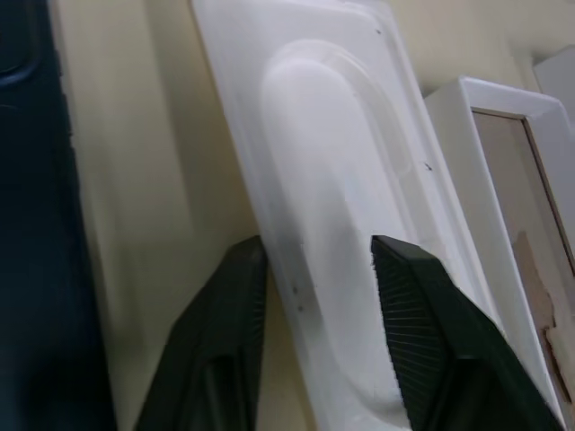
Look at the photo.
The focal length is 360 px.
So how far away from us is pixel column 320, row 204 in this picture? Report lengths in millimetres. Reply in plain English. 128 mm.
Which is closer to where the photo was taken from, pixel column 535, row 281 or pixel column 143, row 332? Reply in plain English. Going with pixel column 143, row 332.
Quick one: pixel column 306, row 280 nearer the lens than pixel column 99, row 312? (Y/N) N
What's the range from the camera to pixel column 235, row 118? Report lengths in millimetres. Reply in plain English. Looks like 109 mm.
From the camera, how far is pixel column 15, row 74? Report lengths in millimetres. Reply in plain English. Somewhere near 79 mm.
